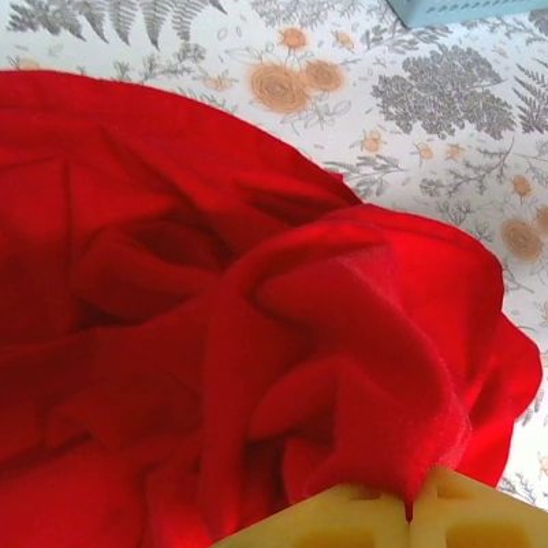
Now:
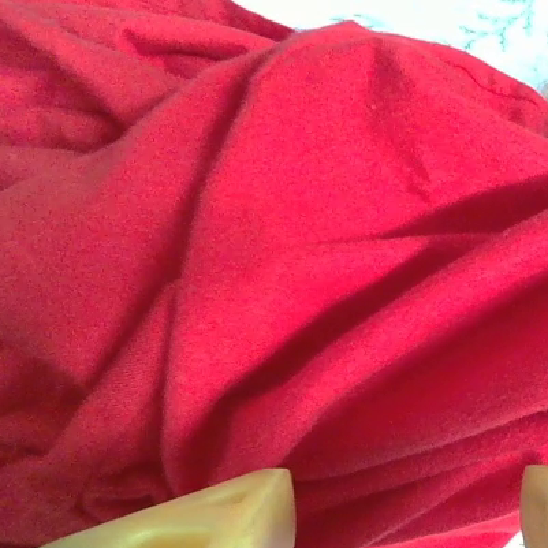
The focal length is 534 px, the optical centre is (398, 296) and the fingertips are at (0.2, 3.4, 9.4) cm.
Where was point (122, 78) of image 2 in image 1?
[232, 216]
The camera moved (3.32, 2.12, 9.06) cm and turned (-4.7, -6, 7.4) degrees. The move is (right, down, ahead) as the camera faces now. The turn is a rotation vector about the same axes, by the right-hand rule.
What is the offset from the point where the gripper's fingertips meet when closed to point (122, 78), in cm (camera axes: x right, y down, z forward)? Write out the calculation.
In image 1: (232, 216)
Lens distortion: small
With the camera's turn undone = (232, 216) rotated by (4.7, 6, -7.4) degrees = (278, 192)
Parallax in x = 278 - 122 = 156 px
Pixels from centre = 278 - 398 = -120 px
Depth = (focal length × move right - pixels from centre × move ahead) / parallax = (534 × 3.32 - (-120) × 9.06) / 156 = (1772.88 - (-1087.2)) / 156 = 2860.08 / 156 = 18.3 cm
Right of the camera = (x - centre x) × depth / focal length = (122 - 398) × 18.3 / 534 = -9.5 cm
Down from the camera = (y - centre y) × depth / focal length = (78 - 296) × 18.3 / 534 = -7.5 cm
From the fingertips = (right, down, depth) - fingertips = (-9.5, -7.5, 18.3) - (0.2, 3.4, 9.4) = (-9.7, -10.9, 8.9) cm
If I closed now, would that point be between the fingertips? no
